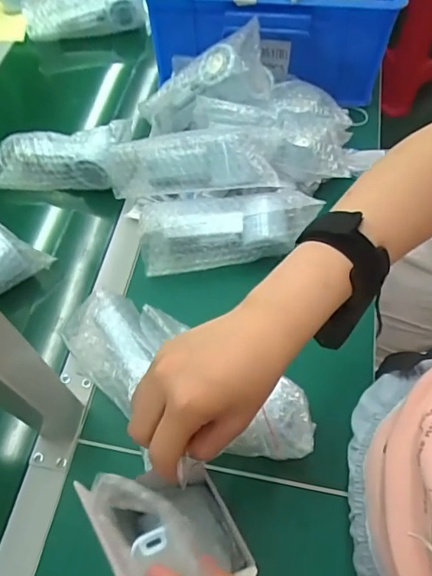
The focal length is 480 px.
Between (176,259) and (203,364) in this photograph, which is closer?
(203,364)

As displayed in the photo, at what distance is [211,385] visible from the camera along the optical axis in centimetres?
26.7

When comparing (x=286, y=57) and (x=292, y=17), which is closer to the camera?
(x=292, y=17)

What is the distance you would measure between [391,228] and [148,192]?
1.149ft

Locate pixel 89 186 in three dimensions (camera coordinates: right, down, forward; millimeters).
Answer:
(-176, -140, 660)

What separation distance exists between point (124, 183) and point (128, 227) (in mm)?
63

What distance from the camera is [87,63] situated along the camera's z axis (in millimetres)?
882

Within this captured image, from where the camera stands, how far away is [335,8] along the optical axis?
24.44 inches

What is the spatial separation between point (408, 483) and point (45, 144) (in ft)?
1.919

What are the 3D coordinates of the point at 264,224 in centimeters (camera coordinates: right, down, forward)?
(5.6, -7.4, 55.2)

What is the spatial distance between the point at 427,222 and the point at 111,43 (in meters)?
0.722

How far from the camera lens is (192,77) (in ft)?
2.028

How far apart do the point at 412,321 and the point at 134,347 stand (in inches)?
35.39

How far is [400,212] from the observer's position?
0.347 m

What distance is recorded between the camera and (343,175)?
1.942 ft

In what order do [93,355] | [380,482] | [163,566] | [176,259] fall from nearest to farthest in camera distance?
[163,566] < [380,482] < [93,355] < [176,259]

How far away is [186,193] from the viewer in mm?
615

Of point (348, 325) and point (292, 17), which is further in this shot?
point (292, 17)

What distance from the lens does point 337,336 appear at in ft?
1.195

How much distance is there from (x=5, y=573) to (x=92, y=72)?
0.817 metres

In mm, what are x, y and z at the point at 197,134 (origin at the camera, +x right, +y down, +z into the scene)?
(-22, -187, 582)

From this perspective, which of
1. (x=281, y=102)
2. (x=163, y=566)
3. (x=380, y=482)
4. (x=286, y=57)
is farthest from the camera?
(x=286, y=57)

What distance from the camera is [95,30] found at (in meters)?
0.828
